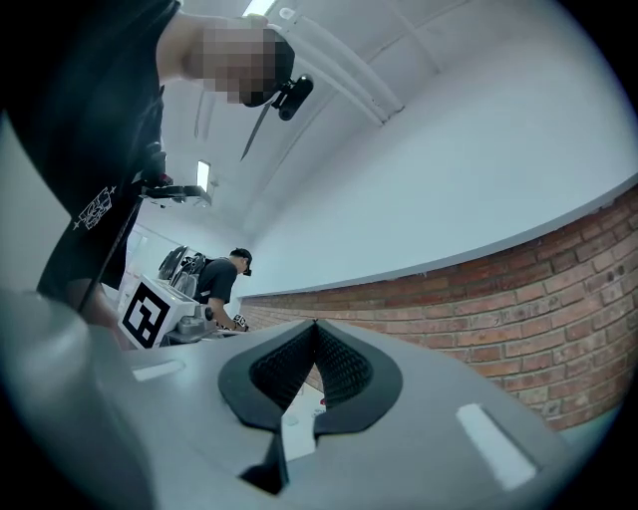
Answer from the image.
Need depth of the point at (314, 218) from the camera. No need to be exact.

It's about 136 cm away.

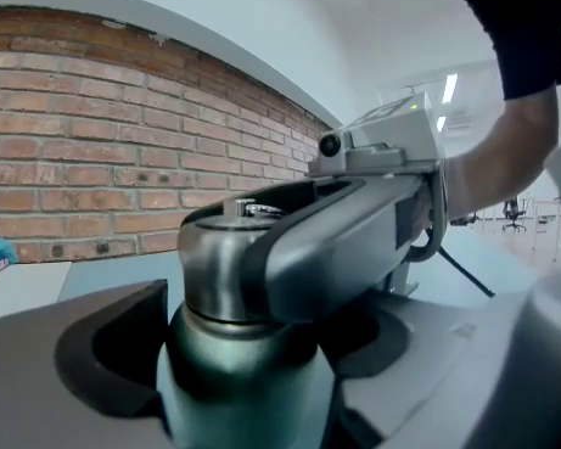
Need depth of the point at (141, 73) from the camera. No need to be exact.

It's about 31 cm away.

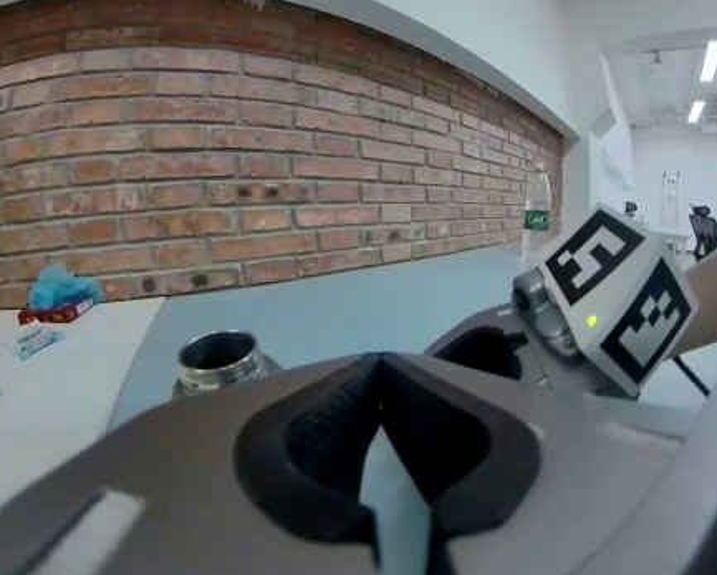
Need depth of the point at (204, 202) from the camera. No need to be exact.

It's about 45 cm away.

